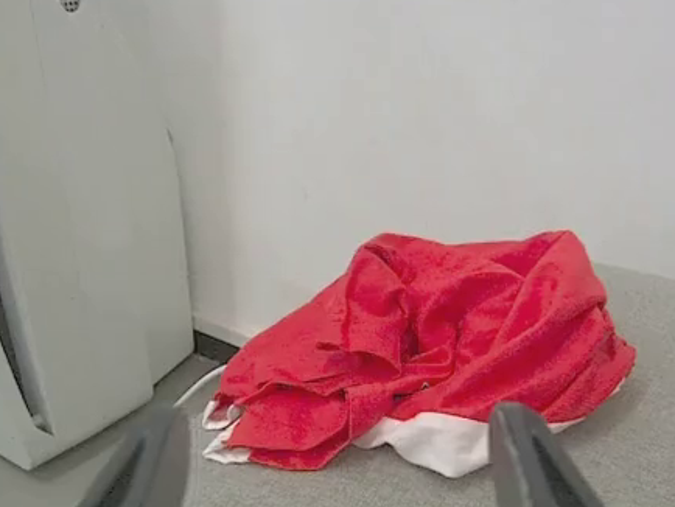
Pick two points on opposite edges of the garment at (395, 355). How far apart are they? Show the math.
Real span ≈ 21.6 cm
Edges: (232, 358), (633, 351)
Span in the image = √((633 − 232)² + (358 − 351)²) = 401 px
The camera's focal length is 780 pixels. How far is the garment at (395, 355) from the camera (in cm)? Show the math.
Distance = focal length × real span ÷ span in the image = 780 × 21.6 ÷ 401 = 42.0 cm
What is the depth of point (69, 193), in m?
0.83
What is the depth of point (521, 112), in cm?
76.2
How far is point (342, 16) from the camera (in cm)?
83.7
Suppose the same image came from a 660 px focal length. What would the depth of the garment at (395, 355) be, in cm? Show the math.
Distance = focal length × real span ÷ span in the image = 660 × 21.6 ÷ 401 = 35.6 cm
